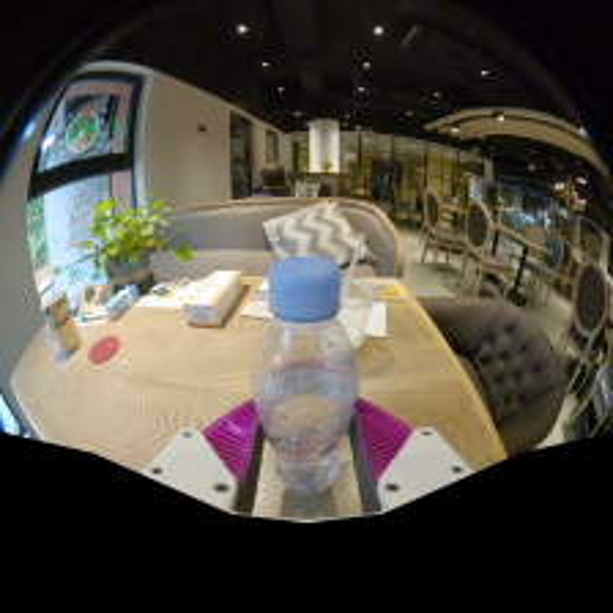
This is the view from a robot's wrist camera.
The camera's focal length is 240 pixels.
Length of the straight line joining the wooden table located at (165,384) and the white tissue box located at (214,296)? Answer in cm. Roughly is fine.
19 cm
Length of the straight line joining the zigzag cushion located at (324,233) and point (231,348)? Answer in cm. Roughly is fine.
98 cm
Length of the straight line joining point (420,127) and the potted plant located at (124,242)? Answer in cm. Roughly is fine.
653 cm
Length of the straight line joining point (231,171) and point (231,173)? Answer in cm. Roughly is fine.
29 cm
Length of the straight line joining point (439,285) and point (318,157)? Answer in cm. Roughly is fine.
386 cm
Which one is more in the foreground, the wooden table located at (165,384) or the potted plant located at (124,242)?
The wooden table
